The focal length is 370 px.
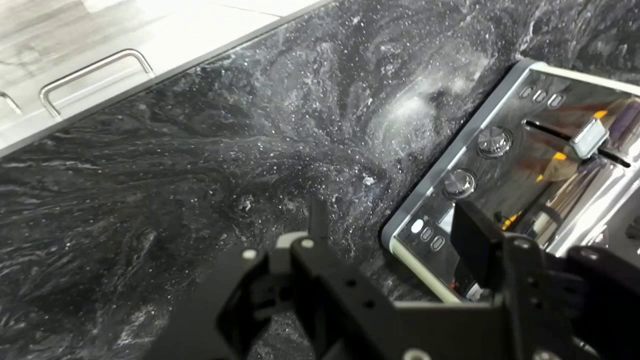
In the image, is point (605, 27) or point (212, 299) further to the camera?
point (605, 27)

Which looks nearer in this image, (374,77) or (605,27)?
(374,77)

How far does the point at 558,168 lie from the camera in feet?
1.102

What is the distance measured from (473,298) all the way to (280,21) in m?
0.298

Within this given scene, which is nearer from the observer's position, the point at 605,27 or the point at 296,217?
the point at 296,217

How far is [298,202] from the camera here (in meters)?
0.384

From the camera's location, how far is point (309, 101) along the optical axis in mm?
341

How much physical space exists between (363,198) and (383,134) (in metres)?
0.077

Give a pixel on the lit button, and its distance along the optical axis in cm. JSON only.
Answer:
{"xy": [417, 226], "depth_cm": 40.9}

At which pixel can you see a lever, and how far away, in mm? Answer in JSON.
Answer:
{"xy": [590, 137], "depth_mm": 316}

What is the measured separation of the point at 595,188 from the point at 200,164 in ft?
1.124

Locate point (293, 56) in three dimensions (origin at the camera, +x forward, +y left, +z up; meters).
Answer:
(0.317, 0.025, 0.108)

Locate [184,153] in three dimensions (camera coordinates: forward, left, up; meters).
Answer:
(0.315, 0.119, 0.024)

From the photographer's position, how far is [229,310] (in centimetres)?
9.2

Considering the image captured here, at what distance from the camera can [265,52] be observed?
30.6 centimetres

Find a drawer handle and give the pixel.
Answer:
[86, 72]

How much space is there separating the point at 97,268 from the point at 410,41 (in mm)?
358

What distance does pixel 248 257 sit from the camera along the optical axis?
113 millimetres

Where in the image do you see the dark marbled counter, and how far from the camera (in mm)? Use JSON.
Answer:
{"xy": [150, 175], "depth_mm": 312}

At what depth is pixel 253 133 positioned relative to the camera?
332mm

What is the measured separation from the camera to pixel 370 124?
1.242 ft

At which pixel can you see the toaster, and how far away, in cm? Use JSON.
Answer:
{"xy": [520, 190], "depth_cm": 35.2}
